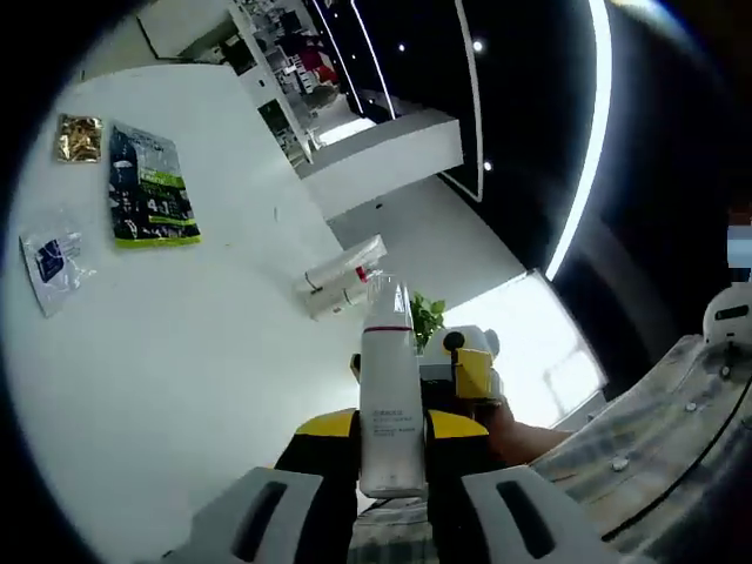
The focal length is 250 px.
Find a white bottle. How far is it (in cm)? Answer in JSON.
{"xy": [393, 467], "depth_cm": 8.1}
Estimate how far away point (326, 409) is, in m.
0.338
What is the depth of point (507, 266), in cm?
284.2
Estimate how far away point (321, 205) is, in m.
2.793
